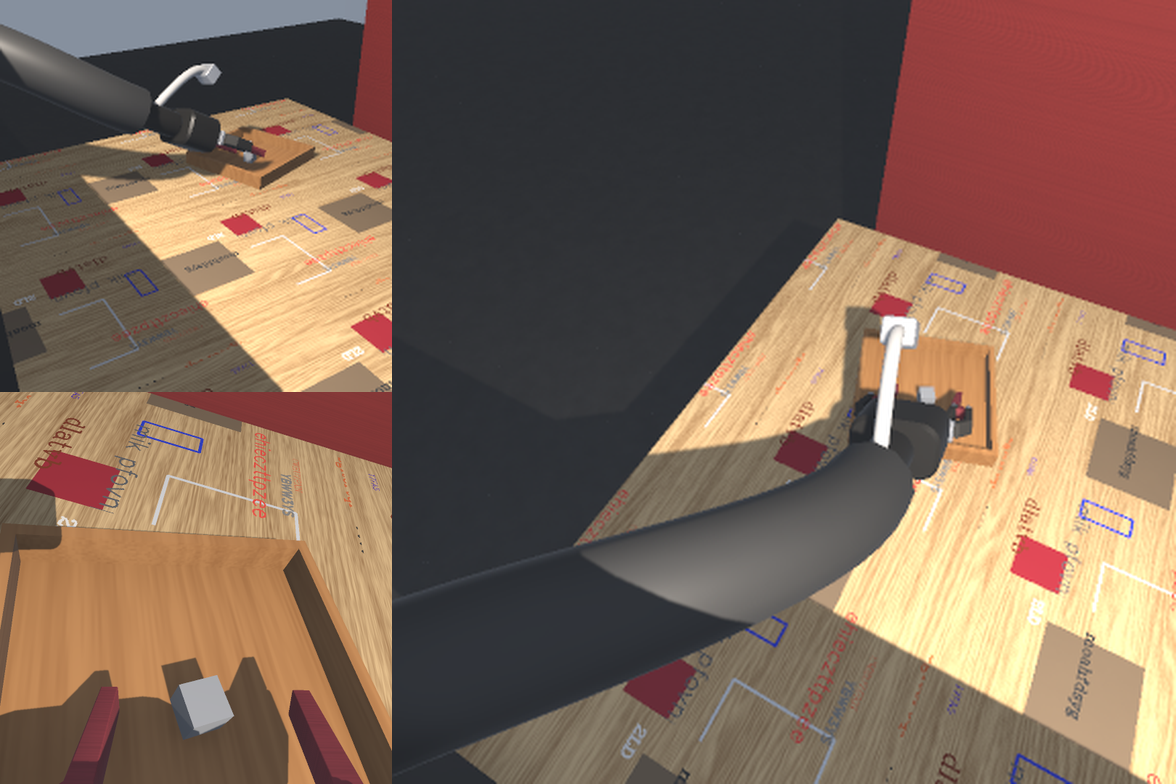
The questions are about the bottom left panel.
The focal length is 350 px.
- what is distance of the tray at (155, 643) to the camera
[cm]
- About 16.7 cm.
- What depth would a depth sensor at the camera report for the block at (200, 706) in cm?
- About 13.7 cm.
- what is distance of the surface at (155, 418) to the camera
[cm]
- About 29.7 cm.
